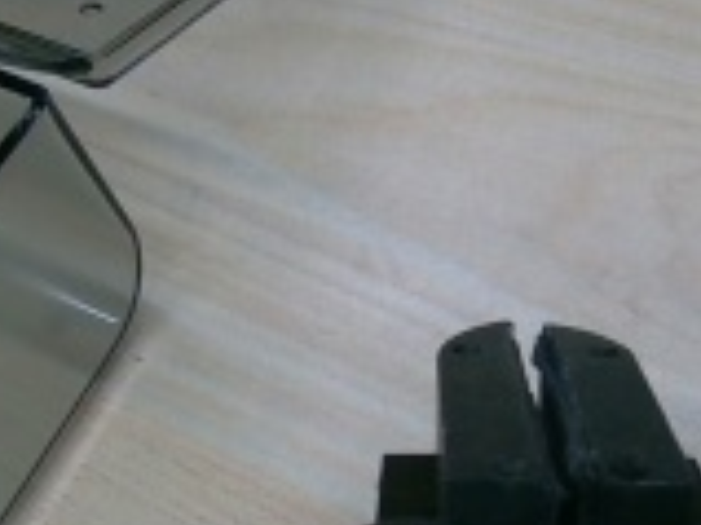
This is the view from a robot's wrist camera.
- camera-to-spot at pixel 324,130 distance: 17 cm.
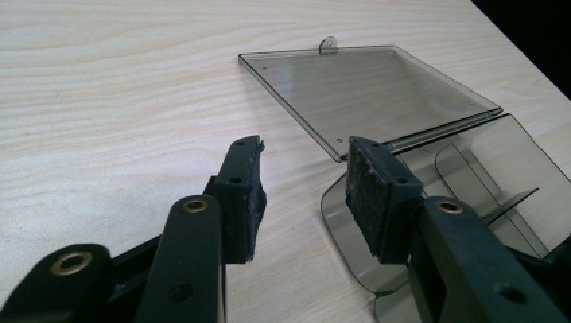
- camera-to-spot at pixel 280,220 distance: 17 cm.
